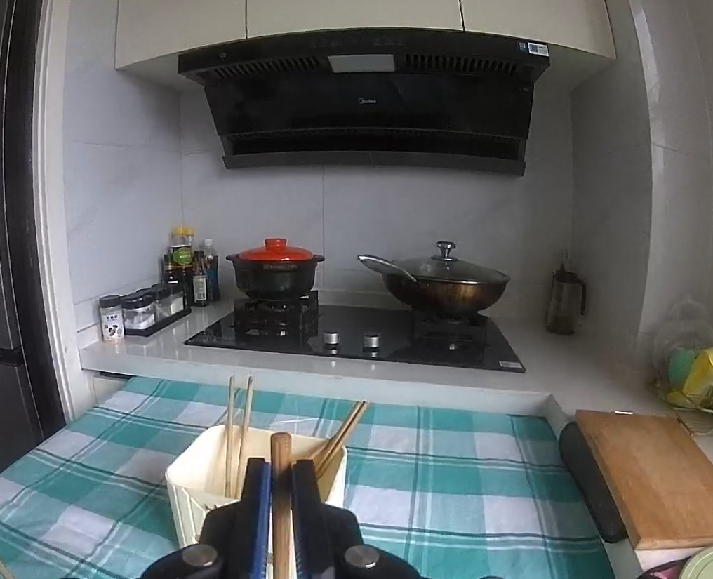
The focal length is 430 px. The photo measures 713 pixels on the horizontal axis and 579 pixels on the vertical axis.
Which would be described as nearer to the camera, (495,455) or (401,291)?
(495,455)

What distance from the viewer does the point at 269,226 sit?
1365 millimetres

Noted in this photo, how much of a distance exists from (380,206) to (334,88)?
392 millimetres

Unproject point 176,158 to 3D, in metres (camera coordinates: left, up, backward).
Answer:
(0.580, 0.460, -1.315)

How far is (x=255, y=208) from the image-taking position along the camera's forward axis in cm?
136.0

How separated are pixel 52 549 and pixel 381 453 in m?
0.49

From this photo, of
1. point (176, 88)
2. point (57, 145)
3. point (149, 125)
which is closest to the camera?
point (57, 145)

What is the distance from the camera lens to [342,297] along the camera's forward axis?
4.504 ft

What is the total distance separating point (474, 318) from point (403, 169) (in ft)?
1.74

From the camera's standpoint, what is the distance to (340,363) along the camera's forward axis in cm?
85.8

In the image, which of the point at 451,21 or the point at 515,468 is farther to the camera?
the point at 451,21

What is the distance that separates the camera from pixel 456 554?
42.5cm

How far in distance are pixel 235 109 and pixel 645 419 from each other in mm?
1220

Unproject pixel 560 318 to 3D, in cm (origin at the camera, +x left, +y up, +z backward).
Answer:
(-60.3, -6.3, -116.8)

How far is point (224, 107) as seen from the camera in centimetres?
112.1

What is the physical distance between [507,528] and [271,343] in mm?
657

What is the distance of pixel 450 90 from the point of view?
104.7 centimetres

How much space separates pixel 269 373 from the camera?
0.81 m

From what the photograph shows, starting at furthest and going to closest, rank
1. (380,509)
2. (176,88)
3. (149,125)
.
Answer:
(176,88) → (149,125) → (380,509)

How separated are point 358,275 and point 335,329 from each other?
31.6 centimetres

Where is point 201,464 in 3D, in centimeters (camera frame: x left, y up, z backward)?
(16.5, -18.8, -41.8)

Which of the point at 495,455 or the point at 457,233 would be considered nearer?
the point at 495,455

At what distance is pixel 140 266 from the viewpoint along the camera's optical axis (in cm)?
113.9
